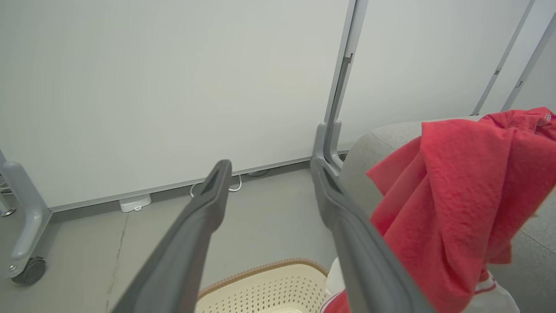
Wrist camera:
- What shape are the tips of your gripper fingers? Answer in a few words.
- Narrow and rounded
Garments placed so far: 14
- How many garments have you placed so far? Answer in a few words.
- 14 garments
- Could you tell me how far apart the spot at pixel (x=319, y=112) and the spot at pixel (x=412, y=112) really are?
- ~56.2 centimetres
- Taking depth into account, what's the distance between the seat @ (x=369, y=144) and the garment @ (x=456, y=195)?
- ~43.9 centimetres
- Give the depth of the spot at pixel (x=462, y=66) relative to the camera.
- ~101.5 centimetres
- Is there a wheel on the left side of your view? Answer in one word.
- Yes
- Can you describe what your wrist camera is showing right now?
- Two grey gripper fingers reach into view above a pale basket, with a crumpled red cloth on the right against a light grey upholstered surface. Behind them are white panels on a grey frame, with a caster wheel visible at the left, standing on a grey floor.
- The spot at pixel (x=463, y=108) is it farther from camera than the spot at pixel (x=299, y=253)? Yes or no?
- yes
